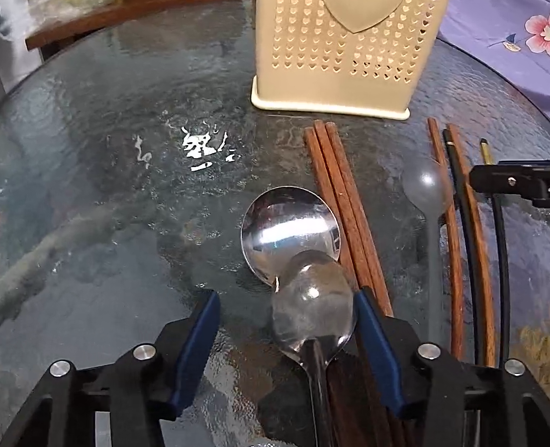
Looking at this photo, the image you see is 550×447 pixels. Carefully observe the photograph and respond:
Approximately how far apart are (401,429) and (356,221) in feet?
0.349

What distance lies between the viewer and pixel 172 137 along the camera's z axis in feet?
0.672

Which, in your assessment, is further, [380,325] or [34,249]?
[34,249]

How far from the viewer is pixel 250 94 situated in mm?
244

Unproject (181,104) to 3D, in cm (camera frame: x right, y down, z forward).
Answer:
(-7.9, -9.9, 23.3)

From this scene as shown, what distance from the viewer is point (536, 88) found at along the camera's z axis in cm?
43.5

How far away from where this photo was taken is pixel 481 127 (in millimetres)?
250

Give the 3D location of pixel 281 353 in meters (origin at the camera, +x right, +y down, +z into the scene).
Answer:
(0.002, 0.056, 0.122)

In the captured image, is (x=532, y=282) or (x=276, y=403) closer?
(x=276, y=403)

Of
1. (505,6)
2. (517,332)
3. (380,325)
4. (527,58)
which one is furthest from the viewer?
(505,6)

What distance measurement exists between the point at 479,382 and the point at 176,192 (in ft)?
0.563

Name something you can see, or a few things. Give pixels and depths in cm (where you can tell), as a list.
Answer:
- big spoon (289, 233): 13.2 cm
- beige holder (349, 14): 16.1 cm
- glass table (90, 178)
- small spoon (313, 308): 10.4 cm

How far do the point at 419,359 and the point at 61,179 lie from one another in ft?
0.747

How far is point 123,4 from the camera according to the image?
52.2 cm

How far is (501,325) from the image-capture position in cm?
12.8

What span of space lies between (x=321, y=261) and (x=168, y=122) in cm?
17.0

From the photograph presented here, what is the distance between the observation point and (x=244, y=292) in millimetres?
139

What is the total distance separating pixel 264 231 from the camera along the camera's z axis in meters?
0.134
